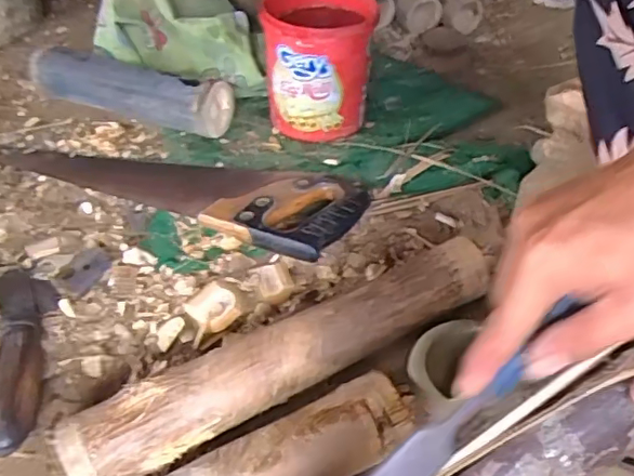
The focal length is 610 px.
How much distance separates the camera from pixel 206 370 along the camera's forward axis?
489 mm

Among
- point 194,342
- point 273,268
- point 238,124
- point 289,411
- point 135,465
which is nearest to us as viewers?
point 135,465

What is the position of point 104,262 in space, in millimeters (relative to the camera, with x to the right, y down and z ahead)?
(-215, 25, 620)

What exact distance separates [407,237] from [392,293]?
0.478 ft

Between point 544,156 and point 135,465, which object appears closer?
point 135,465

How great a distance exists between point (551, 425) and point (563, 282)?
3.92 inches

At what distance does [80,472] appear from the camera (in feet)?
1.450

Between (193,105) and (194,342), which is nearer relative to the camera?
(194,342)

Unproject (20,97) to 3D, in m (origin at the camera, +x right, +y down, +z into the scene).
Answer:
(-0.425, -0.201, 0.883)

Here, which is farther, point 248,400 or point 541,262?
point 248,400

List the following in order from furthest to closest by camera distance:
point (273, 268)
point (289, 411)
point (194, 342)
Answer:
point (273, 268) > point (194, 342) > point (289, 411)

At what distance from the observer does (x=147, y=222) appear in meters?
0.681

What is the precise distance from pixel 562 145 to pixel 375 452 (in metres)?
0.425

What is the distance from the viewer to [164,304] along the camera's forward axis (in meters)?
0.600

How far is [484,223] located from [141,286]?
38.0 cm

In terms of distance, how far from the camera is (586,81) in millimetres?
477

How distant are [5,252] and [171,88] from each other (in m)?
0.278

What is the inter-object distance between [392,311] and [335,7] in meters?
0.456

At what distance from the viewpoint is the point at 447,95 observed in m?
0.862

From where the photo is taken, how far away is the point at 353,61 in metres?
0.733

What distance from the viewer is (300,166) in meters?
0.732

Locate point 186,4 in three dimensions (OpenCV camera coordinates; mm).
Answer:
(-195, -350, 921)

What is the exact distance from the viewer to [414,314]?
546 mm
